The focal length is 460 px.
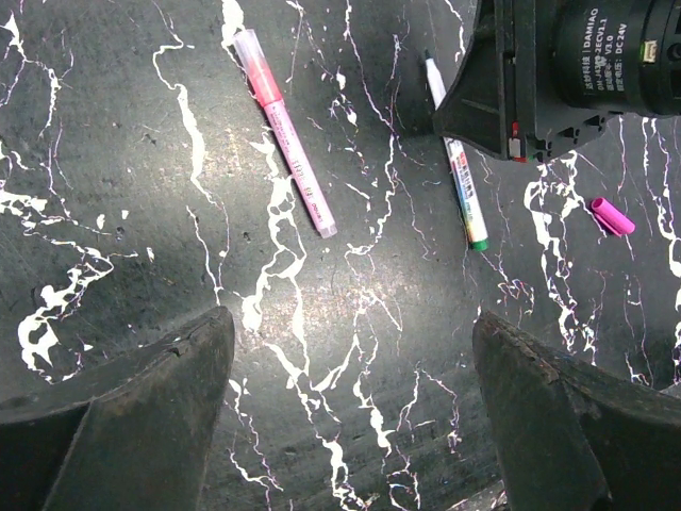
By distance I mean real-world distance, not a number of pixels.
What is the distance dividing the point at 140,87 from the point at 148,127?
0.020m

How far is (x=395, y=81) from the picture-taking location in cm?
28.7

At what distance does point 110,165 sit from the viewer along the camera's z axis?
0.779 feet

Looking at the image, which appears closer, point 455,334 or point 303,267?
point 303,267

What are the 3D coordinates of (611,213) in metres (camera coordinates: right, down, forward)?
(0.211, -0.033, 0.348)

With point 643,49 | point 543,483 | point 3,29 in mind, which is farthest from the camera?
point 3,29

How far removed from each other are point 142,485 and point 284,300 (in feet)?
0.616

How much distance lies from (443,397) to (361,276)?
108 millimetres

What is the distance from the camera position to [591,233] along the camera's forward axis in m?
0.355

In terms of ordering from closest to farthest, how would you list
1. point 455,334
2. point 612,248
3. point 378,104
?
1. point 378,104
2. point 455,334
3. point 612,248

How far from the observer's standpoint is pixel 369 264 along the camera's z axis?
0.955 ft

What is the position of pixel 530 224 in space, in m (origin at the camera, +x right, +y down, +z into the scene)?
(0.140, -0.023, 0.333)

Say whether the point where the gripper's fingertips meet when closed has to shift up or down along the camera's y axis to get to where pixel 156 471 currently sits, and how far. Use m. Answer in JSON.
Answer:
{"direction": "down", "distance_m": 0.024}

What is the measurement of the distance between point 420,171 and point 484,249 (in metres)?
0.072

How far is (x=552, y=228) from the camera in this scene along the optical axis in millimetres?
341

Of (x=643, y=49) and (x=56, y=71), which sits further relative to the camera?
(x=56, y=71)

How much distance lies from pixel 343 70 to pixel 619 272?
0.277 m

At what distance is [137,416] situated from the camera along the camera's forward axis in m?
0.085

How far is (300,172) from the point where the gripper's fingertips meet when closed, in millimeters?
132

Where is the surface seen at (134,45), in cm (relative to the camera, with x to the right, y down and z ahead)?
(-10.4, -10.7, 23.7)

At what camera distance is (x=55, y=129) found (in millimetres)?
228

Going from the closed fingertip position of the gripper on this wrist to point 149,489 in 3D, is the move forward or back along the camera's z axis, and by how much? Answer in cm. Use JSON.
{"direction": "back", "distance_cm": 5.9}

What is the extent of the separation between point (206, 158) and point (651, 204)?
358 mm

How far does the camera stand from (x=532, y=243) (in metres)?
0.335

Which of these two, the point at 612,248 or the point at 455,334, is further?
the point at 612,248

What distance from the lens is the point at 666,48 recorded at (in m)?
0.151

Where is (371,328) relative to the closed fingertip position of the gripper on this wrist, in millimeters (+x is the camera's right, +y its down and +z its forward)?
(17, 28, 146)
